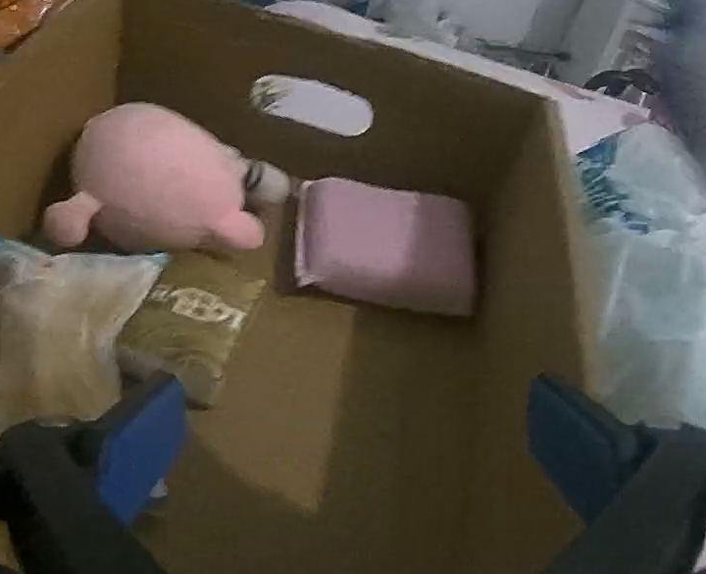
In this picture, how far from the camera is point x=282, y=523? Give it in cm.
32.6 centimeters.
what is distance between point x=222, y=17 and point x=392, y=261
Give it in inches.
7.2 inches.
